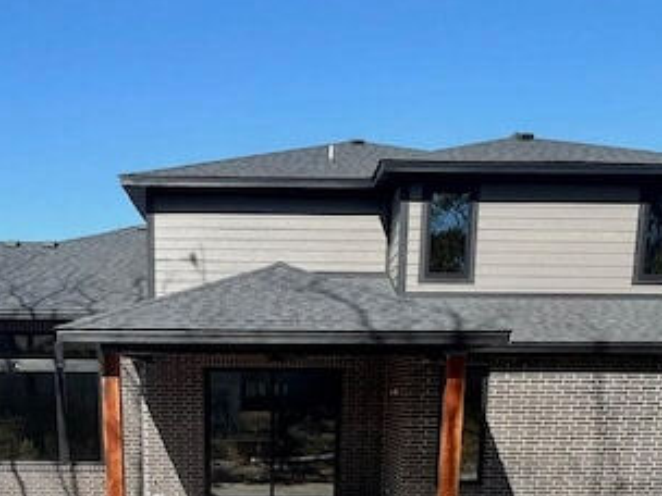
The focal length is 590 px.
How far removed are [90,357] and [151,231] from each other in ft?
7.56

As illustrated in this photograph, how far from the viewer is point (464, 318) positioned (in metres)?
8.18

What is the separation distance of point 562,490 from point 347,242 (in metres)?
4.94

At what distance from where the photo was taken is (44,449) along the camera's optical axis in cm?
897

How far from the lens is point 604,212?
9.85 metres

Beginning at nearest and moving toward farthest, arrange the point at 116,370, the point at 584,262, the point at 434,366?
1. the point at 116,370
2. the point at 434,366
3. the point at 584,262

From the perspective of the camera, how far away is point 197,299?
770cm

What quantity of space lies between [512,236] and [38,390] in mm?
8026

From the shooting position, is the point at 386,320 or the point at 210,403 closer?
the point at 386,320

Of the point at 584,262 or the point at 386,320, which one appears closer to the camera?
the point at 386,320

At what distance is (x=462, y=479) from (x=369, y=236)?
4132mm

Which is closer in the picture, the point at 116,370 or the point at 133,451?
the point at 116,370

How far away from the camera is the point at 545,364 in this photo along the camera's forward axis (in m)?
8.43

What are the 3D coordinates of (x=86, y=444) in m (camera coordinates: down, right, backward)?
(3.23, -4.02, -9.01)

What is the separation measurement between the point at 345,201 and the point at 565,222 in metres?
3.50

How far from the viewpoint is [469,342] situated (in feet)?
23.2

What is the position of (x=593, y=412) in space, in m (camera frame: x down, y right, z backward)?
(2.35, 3.62, -8.54)

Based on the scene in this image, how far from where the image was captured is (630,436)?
8.62m

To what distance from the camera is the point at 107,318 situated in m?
6.81

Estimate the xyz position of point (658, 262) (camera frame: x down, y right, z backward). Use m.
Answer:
(0.29, 5.16, -10.02)

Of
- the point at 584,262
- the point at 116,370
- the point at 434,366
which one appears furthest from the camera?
the point at 584,262

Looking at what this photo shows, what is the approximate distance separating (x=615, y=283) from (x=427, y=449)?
13.6ft

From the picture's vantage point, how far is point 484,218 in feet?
31.9
